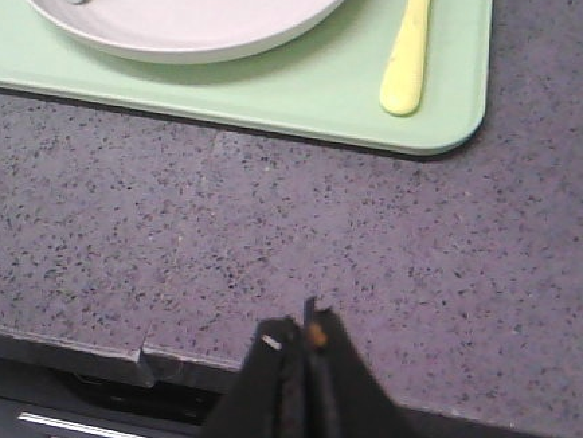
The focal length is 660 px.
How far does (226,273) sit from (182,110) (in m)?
0.09

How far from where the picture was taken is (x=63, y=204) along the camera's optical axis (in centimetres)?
32.9

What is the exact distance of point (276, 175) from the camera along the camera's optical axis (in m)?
0.34

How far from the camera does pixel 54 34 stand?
1.270 ft

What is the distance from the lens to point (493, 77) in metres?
0.37

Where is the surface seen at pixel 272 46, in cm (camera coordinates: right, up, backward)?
(-1.1, 9.5, -35.9)

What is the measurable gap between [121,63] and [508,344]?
25.3 cm

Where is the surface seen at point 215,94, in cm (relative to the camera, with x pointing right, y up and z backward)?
(-4.2, 6.9, -36.2)

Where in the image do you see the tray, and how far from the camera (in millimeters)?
[267,101], 359 millimeters

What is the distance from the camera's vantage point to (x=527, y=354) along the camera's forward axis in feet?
0.95

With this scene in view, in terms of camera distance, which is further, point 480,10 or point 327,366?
point 480,10

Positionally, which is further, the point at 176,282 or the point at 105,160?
the point at 105,160

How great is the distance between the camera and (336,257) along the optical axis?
0.31m

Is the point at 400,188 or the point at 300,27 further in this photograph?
the point at 300,27

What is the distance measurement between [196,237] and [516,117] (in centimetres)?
18.3

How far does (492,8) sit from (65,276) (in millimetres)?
291

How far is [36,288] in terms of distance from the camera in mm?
305

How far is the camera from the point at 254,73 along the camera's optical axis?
1.216 feet
